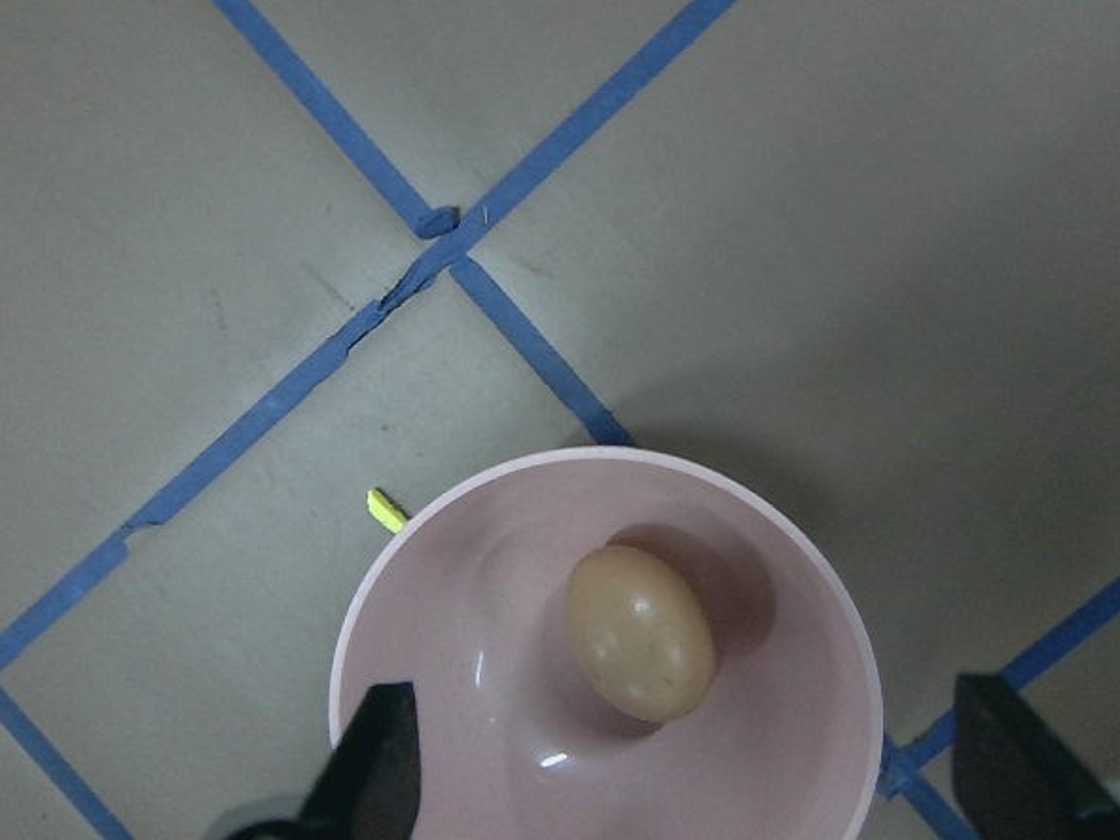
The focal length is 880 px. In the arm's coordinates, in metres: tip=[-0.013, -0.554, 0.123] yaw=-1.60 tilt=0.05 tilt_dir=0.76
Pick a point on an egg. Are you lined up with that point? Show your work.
Egg: pixel (637, 632)
Spot straight below the gripper: (664, 545)
Gap right in the picture ≈ -0.009 m
Gap up in the picture ≈ -0.020 m
Picture right, in the arm's axes = (cos(yaw), sin(yaw)) = (cos(-1.60), sin(-1.60)) = (-0.029, -1.000)
Picture up, in the arm's axes = (-sin(yaw), cos(yaw)) = (1.000, -0.029)
Move = gap right · picture right + gap up · picture up = -0.009 · (-0.029, -1.000) + (-0.020) · (1.000, -0.029) = (-0.020, 0.010) m
Goal = tip + move = (-0.013, -0.554) + (-0.020, 0.010) = (-0.033, -0.544) m
Length of the move = √((-0.020)² + 0.010²) = 0.022 m
Lined up (within 0.02 m)? 0.022 ≥ 0.02, so no
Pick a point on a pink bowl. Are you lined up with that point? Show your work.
Pink bowl: pixel (527, 759)
Spot straight below the gripper: (664, 545)
Gap right in the picture ≈ -0.045 m
Gap up in the picture ≈ -0.070 m
Picture right, in the arm's axes = (cos(yaw), sin(yaw)) = (cos(-1.60), sin(-1.60)) = (-0.029, -1.000)
Picture up, in the arm's axes = (-sin(yaw), cos(yaw)) = (1.000, -0.029)
Move = gap right · picture right + gap up · picture up = -0.045 · (-0.029, -1.000) + (-0.070) · (1.000, -0.029) = (-0.069, 0.047) m
Goal = tip + move = (-0.013, -0.554) + (-0.069, 0.047) = (-0.082, -0.507) m
Length of the move = √((-0.069)² + 0.047²) = 0.083 m
Lined up (within 0.02 m)? 0.083 ≥ 0.02, so no
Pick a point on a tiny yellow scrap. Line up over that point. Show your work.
Tiny yellow scrap: pixel (381, 507)
Spot straight below the gripper: (664, 545)
Gap right in the picture ≈ -0.093 m
Gap up in the picture ≈ 0.010 m
Picture right, in the arm's axes = (cos(yaw), sin(yaw)) = (cos(-1.60), sin(-1.60)) = (-0.029, -1.000)
Picture up, in the arm's axes = (-sin(yaw), cos(yaw)) = (1.000, -0.029)
Move = gap right · picture right + gap up · picture up = -0.093 · (-0.029, -1.000) + 0.010 · (1.000, -0.029) = (0.013, 0.093) m
Goal = tip + move = (-0.013, -0.554) + (0.013, 0.093) = (0.000, -0.461) m
Length of the move = √(0.013² + 0.093²) = 0.094 m
Lined up before the move (within 0.02 m)? 0.094 ≥ 0.02, so no
